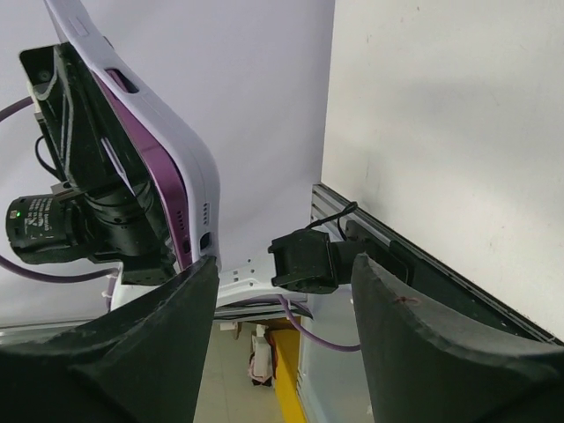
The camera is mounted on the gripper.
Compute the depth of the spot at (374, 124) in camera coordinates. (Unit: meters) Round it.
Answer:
0.55 meters
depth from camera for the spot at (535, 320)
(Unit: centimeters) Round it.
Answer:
29 centimeters
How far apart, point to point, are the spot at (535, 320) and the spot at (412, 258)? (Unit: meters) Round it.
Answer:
0.17 meters
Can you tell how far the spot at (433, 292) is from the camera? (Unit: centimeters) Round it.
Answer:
42 centimeters
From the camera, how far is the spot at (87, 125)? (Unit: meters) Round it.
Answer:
0.22 meters
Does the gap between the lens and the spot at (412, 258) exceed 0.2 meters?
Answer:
Yes
